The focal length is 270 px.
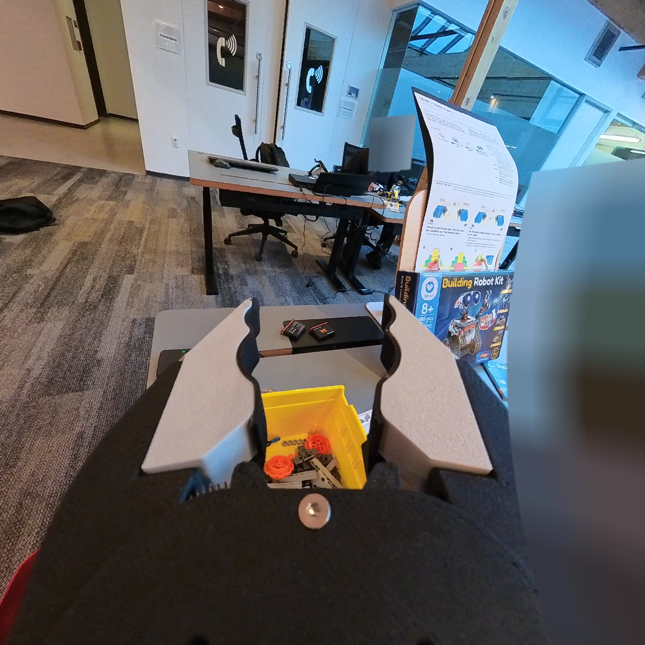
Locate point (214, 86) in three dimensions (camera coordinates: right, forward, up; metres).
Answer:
(-1.349, 3.370, 2.943)

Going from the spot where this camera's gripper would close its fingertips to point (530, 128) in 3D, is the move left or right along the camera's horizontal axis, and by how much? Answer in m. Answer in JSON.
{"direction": "right", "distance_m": 3.680}

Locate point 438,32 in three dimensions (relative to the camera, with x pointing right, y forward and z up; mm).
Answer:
(1468, 3413, 3663)

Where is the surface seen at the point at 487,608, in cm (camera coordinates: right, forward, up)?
(2.4, 3.9, -4.2)

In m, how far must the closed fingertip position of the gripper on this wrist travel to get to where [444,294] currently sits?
0.460

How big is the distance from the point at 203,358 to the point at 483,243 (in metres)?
0.746

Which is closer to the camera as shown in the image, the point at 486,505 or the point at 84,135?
the point at 486,505

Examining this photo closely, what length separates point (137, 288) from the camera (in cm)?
176.6

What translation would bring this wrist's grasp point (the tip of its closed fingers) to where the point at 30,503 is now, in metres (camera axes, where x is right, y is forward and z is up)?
(-0.904, 0.684, -0.575)

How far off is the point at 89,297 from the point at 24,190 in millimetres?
1999

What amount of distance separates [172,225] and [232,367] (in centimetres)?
304.9

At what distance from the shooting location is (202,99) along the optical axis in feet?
11.187

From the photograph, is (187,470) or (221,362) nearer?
(187,470)

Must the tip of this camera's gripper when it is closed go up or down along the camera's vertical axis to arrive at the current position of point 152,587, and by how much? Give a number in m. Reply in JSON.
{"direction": "down", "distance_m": 0.055}

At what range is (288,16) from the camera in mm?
3183

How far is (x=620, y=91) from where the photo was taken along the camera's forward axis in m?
4.911

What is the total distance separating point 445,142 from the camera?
54.8 cm

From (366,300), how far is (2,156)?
173.82 inches

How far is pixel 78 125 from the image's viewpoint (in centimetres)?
498.2

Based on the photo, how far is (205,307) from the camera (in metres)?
1.766

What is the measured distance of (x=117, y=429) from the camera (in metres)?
0.069

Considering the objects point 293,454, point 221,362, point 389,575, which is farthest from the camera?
point 293,454

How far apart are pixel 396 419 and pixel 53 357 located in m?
1.727

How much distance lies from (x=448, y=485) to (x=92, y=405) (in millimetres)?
1466

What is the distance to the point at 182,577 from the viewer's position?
0.043 meters

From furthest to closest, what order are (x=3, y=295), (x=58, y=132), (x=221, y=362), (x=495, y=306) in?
(x=58, y=132)
(x=3, y=295)
(x=495, y=306)
(x=221, y=362)

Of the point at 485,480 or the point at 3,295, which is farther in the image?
the point at 3,295
